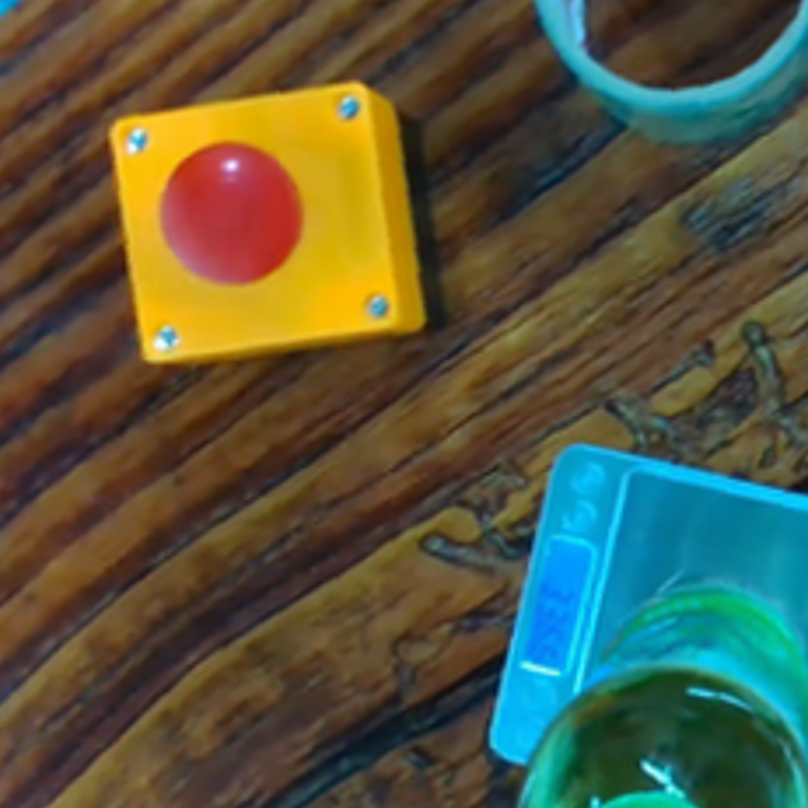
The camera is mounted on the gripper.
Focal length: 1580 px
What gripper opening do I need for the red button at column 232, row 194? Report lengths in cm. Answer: 3.7 cm
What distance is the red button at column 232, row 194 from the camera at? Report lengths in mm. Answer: 442 mm
